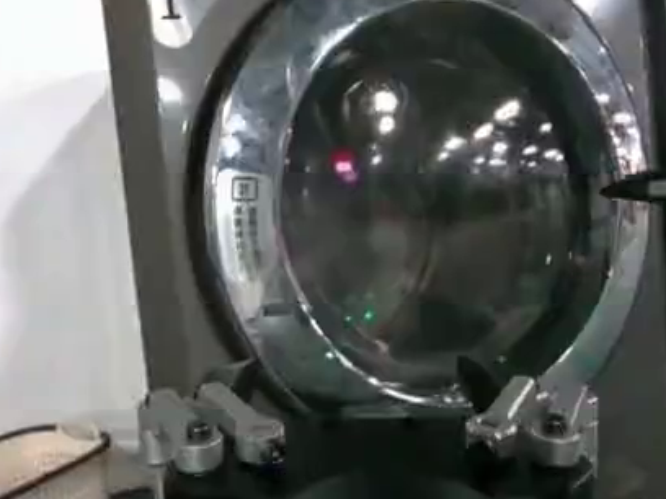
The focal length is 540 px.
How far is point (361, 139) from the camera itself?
1.930 ft

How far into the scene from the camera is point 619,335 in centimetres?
63.5

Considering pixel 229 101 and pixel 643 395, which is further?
pixel 643 395

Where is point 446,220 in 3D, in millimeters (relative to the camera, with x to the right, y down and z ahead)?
(131, -33, 619)

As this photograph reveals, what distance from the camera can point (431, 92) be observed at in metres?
0.603

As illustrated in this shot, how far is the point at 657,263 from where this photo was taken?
0.729 meters

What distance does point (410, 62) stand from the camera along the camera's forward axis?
1.925ft

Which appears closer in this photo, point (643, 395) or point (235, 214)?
point (235, 214)

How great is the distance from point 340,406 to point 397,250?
0.180 meters

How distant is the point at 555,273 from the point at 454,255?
0.136 metres

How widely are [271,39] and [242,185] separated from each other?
0.144 metres

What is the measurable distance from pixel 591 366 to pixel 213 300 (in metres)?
0.436

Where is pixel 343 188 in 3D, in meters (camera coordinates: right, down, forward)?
(0.012, -0.066, 0.586)

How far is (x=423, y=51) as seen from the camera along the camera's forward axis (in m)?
0.585

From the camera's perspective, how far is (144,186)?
1.718ft

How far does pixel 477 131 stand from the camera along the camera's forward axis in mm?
624
